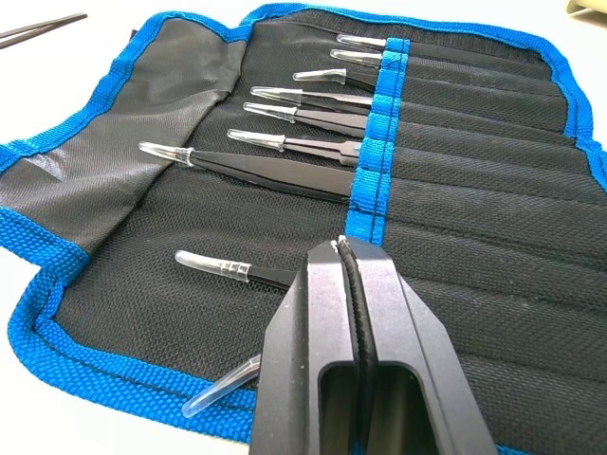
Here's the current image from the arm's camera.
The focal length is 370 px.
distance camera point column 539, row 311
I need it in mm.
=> 108 mm
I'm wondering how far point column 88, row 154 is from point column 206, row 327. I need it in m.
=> 0.099 m
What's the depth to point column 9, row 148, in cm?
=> 14.3 cm
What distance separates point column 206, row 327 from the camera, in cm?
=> 10.8 cm
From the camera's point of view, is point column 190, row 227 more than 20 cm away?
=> no
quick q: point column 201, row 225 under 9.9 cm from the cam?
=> no
